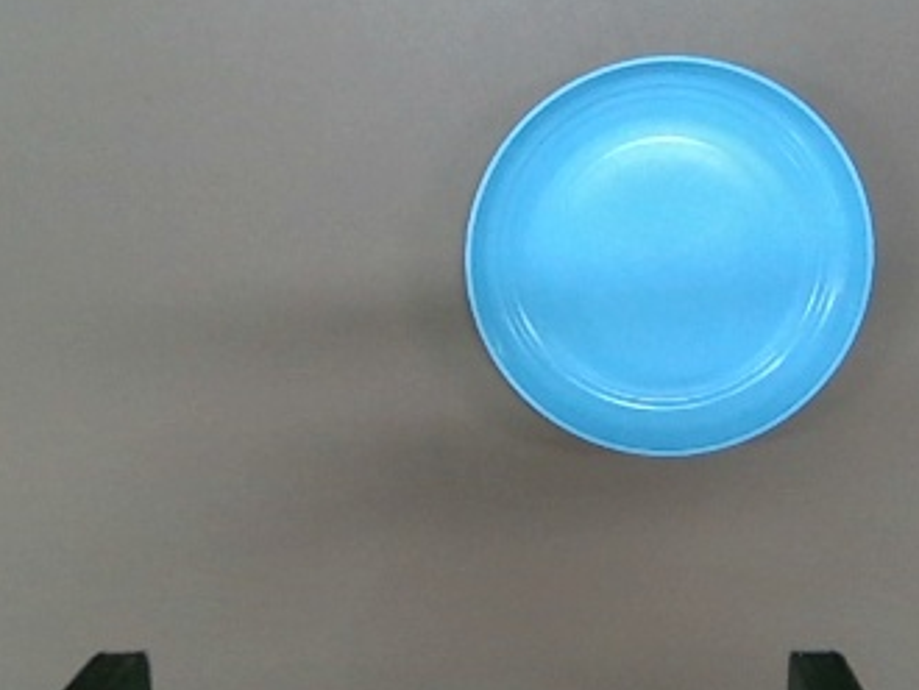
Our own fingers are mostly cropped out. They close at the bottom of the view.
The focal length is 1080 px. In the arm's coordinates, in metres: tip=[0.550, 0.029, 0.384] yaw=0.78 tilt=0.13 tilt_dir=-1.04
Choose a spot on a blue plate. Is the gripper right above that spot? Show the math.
Blue plate: at (672, 260)
Where the gripper would land: (543, 232)
Error right in the image ≈ 0.064 m
Error up in the image ≈ -0.015 m
Image right, in the arm's axes = (cos(yaw), sin(yaw)) = (cos(0.78), sin(0.78)) = (0.711, 0.703)
Image up, in the arm's axes = (-sin(yaw), cos(yaw)) = (-0.703, 0.711)
Move = error right * image right + error up * image up = 0.064 * (0.711, 0.703) + (-0.015) * (-0.703, 0.711) = (0.056, 0.034) m
Goal = tip + move = (0.550, 0.029) + (0.056, 0.034) = (0.606, 0.063) m
Distance to move = sqrt(0.056^2 + 0.034^2) = 0.066 m
Lined up (within 0.02 m)? 0.066 >= 0.02, so no
